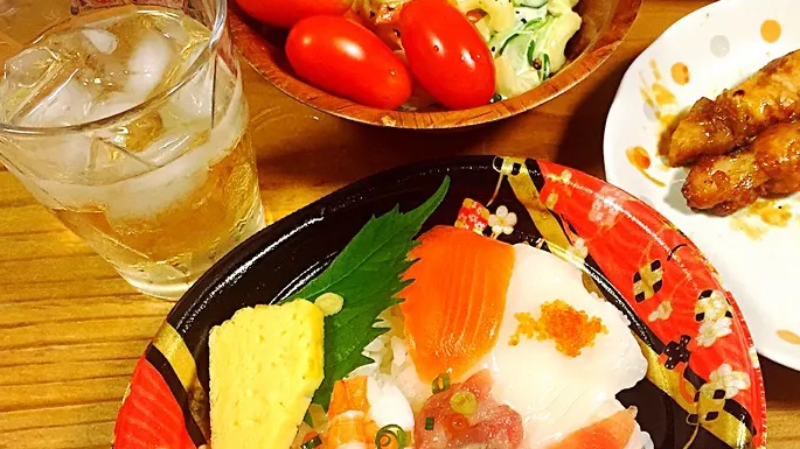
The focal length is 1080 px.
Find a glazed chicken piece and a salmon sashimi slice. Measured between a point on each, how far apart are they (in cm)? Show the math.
Glazed chicken piece: at (780, 90), depth ≈ 37.0 cm
Salmon sashimi slice: at (454, 300), depth ≈ 31.0 cm
Difference in the image plane ≈ 12.7 cm
Depth difference = 37.0 − 31.0 = 6.0 cm
Total distance = √(difference in the image plane² + depth difference²) = √(12.7² + 6.0²) = 14.0 cm
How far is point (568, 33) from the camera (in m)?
0.357
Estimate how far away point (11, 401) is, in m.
0.326
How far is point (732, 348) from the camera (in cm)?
29.7
